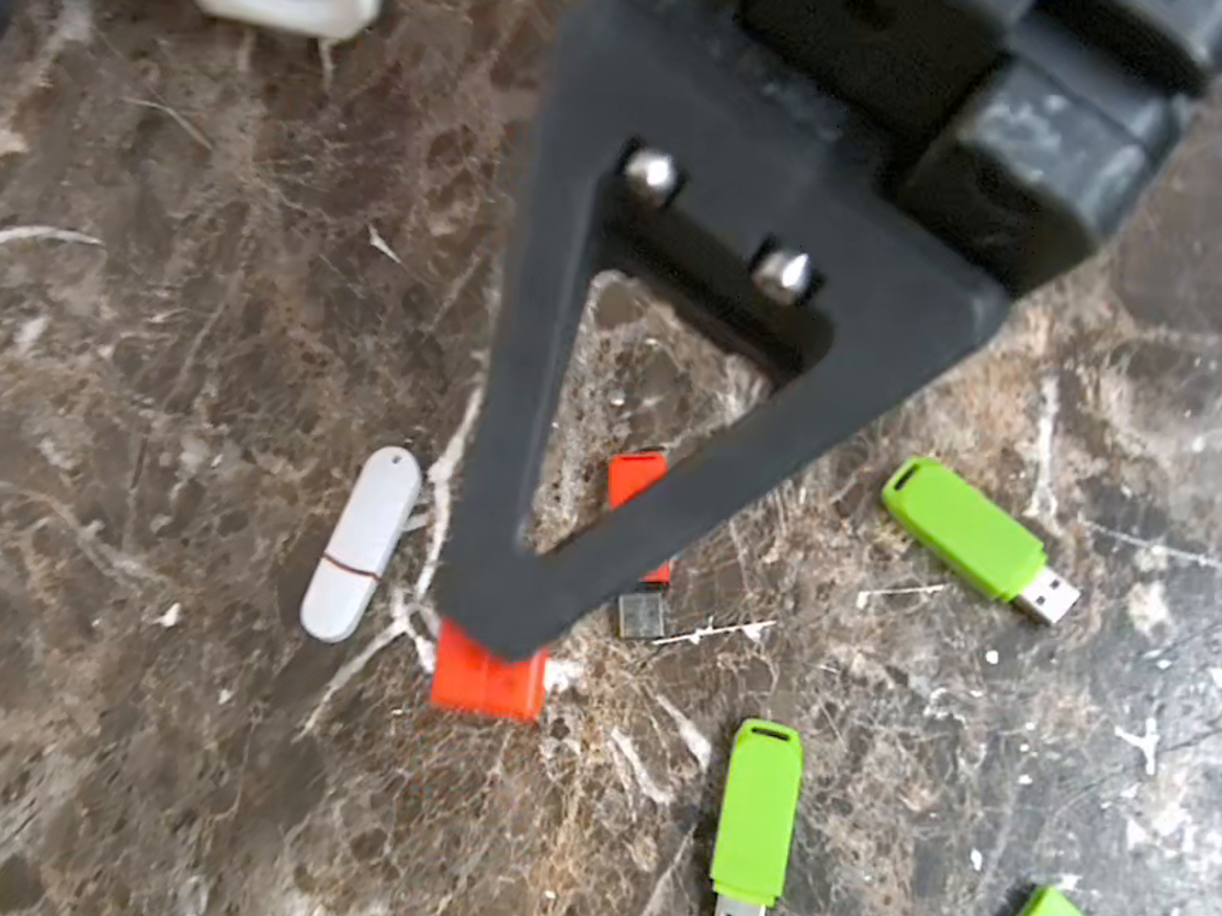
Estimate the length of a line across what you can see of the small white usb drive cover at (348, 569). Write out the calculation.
True size ≈ 6.0 cm
Edge pixels: (316, 638), (405, 450)
Apparent size = √((405 − 316)² + (638 − 450)²) = 208 px
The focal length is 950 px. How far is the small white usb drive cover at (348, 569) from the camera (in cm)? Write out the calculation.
Distance = focal length × true size ÷ apparent size = 950 × 6.0 ÷ 208 = 27.4 cm
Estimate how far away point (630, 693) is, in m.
0.273
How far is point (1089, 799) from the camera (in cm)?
25.0
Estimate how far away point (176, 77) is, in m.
0.358
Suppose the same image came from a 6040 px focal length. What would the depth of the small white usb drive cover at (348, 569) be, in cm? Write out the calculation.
Distance = focal length × true size ÷ apparent size = 6040 × 6.0 ÷ 208 = 174.2 cm
